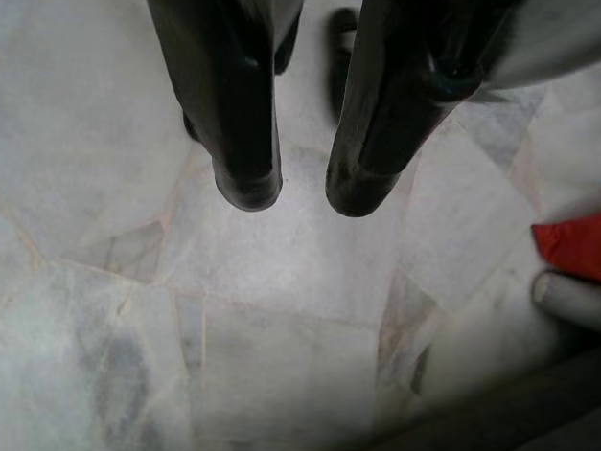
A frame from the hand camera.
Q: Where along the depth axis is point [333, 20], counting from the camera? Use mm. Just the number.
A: 621
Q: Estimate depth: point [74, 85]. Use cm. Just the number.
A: 53.2
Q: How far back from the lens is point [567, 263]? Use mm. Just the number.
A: 768
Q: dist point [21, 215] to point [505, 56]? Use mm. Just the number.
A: 626
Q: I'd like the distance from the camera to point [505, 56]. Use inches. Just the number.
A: 2.6
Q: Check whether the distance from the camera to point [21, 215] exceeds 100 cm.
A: Nope
